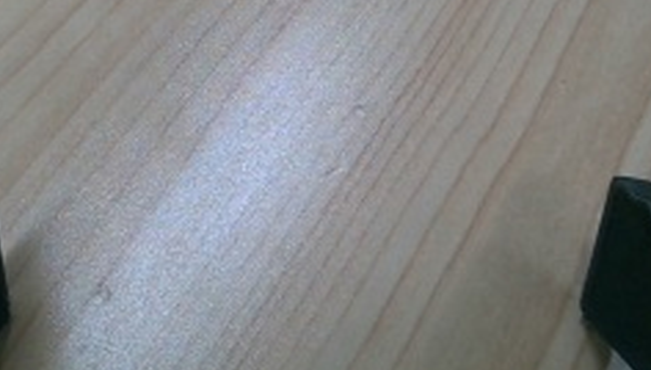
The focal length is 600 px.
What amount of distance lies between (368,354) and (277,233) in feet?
0.081

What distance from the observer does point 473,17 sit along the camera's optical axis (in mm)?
125

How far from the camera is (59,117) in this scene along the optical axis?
106mm

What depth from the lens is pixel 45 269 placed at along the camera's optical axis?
94 millimetres

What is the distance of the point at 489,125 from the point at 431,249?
2.8 cm

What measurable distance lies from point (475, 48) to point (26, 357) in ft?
0.324

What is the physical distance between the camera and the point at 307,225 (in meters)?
0.102

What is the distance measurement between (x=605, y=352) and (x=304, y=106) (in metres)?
0.065

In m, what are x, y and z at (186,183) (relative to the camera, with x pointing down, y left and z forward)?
(0.000, 0.024, 0.103)

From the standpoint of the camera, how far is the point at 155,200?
101 millimetres

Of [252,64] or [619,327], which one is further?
[252,64]

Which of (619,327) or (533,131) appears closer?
(619,327)

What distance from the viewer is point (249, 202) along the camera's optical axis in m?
0.103

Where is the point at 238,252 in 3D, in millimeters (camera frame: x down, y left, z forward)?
(11, 15, 99)

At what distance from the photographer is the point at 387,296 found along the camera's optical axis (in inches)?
3.89

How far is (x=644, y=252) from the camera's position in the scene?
0.081m

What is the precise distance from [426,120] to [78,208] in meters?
0.064

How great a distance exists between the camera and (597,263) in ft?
0.290

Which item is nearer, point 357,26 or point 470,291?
point 470,291

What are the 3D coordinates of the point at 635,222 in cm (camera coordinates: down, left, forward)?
(0.5, -4.0, 8.2)

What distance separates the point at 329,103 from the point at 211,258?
0.037m
